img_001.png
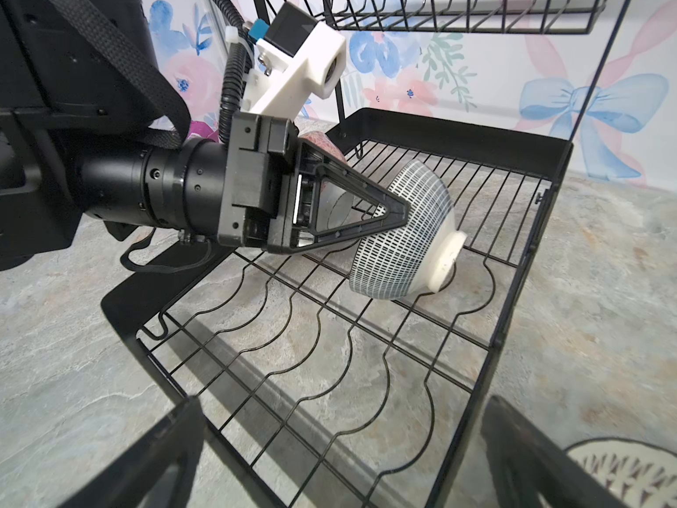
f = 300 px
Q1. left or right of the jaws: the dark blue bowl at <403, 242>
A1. right

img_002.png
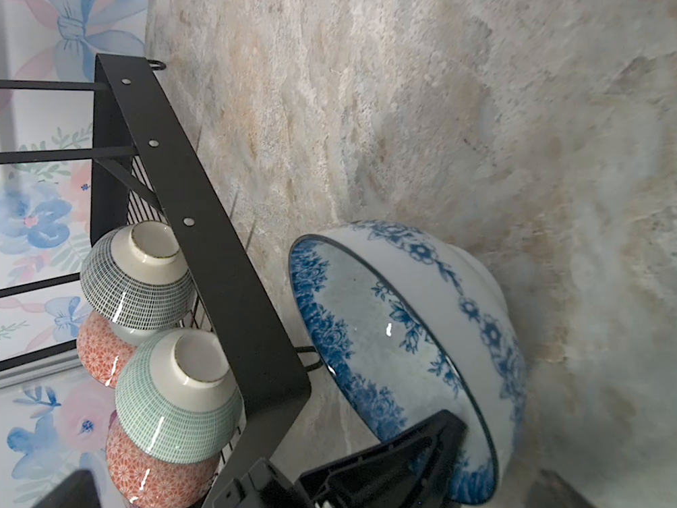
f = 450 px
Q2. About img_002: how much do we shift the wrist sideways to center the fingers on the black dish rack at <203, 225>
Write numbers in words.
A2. ten centimetres left

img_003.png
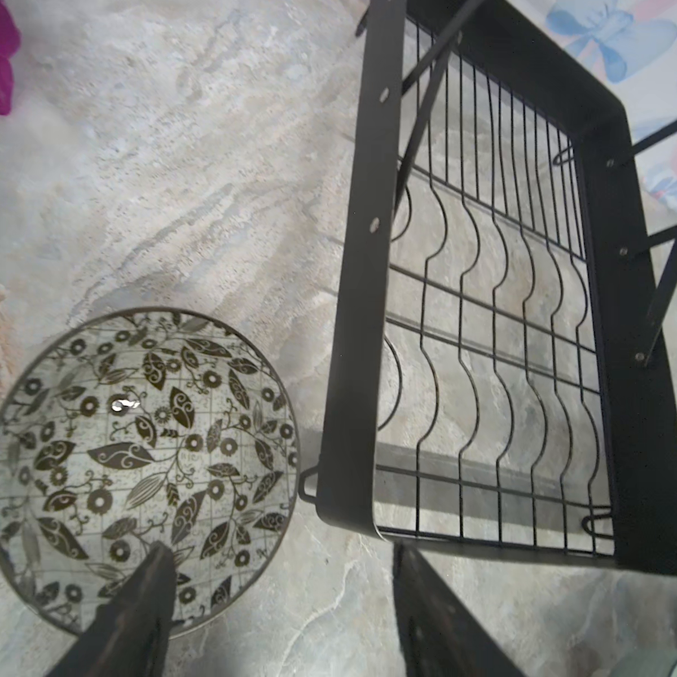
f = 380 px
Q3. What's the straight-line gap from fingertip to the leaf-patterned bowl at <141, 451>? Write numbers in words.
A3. twelve centimetres

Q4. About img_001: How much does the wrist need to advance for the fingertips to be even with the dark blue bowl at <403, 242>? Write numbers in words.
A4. twelve centimetres

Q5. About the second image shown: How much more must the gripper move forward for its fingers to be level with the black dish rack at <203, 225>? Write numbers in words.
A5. twenty-seven centimetres

